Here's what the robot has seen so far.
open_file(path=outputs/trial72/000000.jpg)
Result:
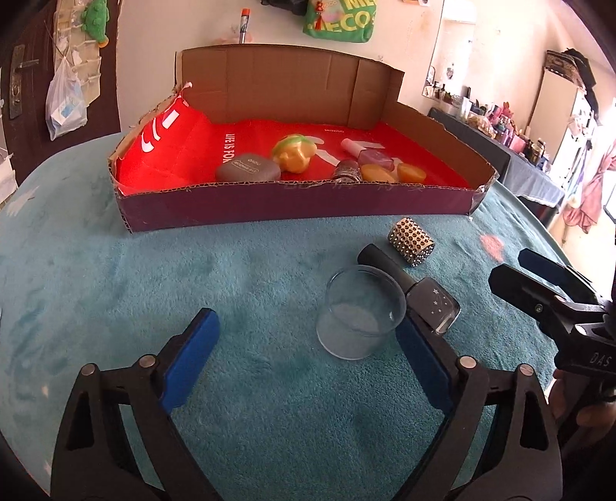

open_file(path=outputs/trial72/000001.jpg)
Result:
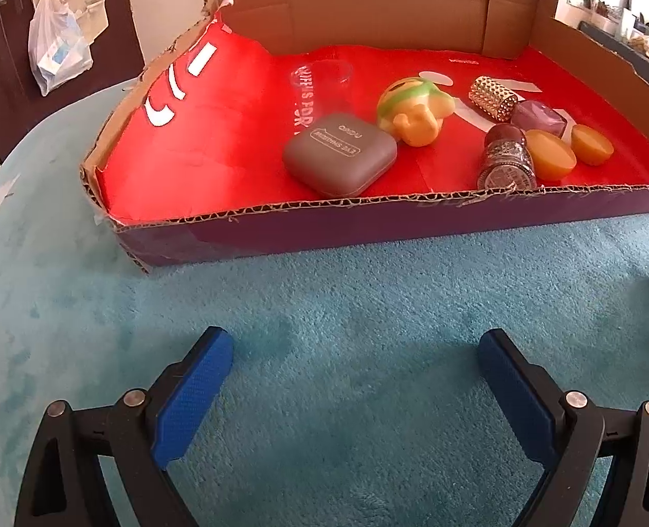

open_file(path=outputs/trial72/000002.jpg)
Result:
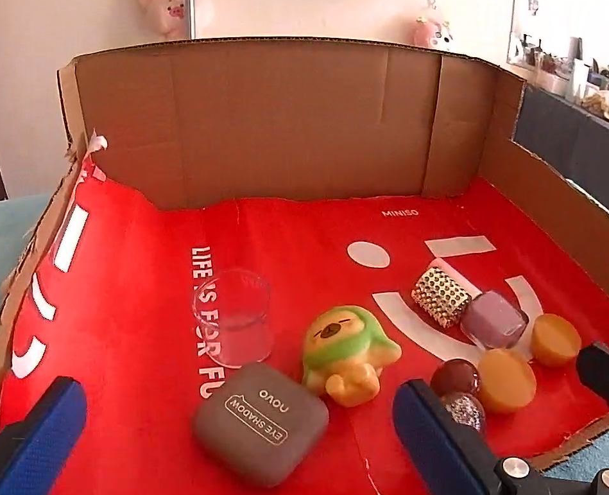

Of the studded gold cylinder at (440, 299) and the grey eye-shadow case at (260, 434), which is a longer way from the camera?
the studded gold cylinder
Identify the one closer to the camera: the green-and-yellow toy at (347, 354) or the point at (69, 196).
The green-and-yellow toy at (347, 354) is nearer the lens.
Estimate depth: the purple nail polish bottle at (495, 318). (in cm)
I'd say 21.2 cm.
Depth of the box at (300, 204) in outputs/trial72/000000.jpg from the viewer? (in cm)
Depth: 17.0 cm.
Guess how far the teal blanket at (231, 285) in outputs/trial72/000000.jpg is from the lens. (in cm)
It's roughly 13.5 cm from the lens.
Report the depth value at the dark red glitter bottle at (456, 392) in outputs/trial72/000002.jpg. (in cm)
16.4 cm, roughly.
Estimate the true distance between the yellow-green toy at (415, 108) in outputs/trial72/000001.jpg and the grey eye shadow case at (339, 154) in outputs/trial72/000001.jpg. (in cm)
Estimated: 4.8 cm.
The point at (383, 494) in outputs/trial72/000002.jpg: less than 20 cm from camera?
Yes
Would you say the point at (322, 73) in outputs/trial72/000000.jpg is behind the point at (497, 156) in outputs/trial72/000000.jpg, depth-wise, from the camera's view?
No
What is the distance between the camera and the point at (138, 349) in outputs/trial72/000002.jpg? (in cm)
Roughly 18.7 cm from the viewpoint.
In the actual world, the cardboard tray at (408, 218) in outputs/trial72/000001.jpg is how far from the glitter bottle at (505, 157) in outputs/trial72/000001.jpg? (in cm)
Roughly 6.8 cm in a straight line.
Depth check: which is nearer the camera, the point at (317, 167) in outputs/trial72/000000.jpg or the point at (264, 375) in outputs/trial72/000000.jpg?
That's the point at (264, 375) in outputs/trial72/000000.jpg.
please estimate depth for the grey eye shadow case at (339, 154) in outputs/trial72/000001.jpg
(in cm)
Roughly 14.4 cm from the viewpoint.
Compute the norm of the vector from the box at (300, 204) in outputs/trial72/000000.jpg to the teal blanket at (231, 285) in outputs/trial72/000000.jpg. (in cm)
My estimate is 7.5 cm.
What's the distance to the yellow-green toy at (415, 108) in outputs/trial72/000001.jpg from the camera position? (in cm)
Close to 14.3 cm.
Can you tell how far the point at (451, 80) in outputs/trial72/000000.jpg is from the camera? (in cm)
Approximately 102.2 cm.
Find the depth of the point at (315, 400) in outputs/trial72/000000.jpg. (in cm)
Roughly 9.5 cm from the viewpoint.
